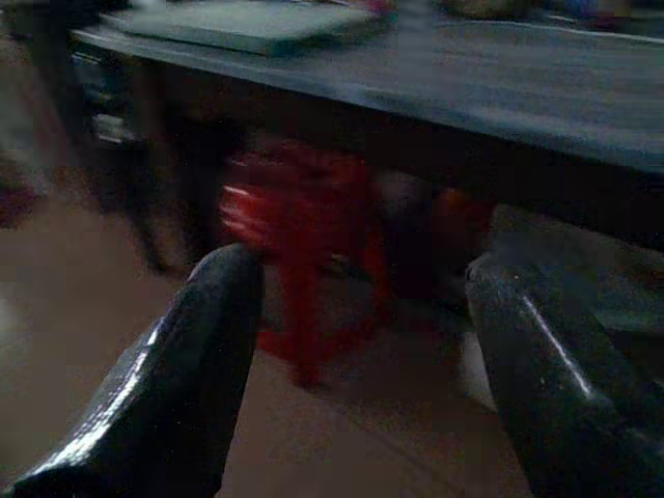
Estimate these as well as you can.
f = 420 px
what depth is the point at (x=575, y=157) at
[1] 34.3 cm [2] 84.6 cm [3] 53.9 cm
1
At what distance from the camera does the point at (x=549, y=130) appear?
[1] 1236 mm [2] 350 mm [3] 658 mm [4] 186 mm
2
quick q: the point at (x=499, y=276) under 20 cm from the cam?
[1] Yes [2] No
1
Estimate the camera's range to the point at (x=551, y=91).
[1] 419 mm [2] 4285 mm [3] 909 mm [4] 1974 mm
1
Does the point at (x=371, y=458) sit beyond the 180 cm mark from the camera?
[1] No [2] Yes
1
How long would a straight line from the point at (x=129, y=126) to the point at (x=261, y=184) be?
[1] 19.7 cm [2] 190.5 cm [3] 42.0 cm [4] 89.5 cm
3
